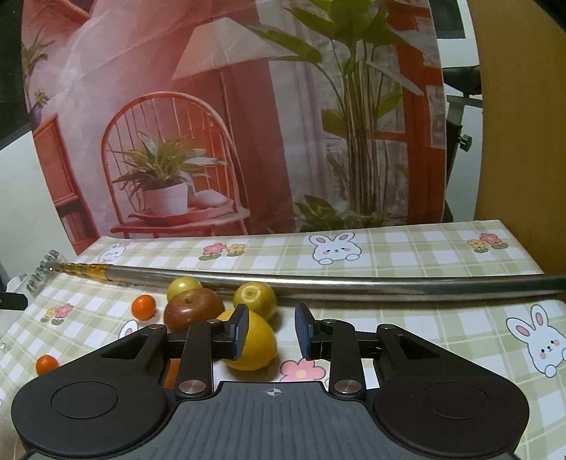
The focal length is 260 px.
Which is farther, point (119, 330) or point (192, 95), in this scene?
point (192, 95)

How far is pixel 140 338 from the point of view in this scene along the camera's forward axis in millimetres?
80

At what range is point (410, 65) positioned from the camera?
0.411 metres

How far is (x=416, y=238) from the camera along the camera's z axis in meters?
0.368

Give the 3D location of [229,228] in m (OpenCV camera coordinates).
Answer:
(-0.113, -0.049, 0.695)

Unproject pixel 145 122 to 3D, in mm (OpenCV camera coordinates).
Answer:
(-317, -315, 558)

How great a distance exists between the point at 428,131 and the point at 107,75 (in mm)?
812

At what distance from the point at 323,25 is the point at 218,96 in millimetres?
283

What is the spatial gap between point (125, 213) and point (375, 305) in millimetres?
734

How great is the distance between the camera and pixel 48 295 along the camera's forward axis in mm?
400

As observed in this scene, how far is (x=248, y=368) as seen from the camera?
21.3 cm

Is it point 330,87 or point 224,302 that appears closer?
point 224,302

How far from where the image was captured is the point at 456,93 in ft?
1.843

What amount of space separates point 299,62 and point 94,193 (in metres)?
0.692

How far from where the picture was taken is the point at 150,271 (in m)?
0.368

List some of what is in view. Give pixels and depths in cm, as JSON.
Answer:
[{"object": "dark red apple", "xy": [192, 311], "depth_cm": 24.1}, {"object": "tablecloth", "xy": [424, 255], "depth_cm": 32.8}]

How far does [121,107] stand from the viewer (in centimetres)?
53.7

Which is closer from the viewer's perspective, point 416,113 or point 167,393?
point 167,393
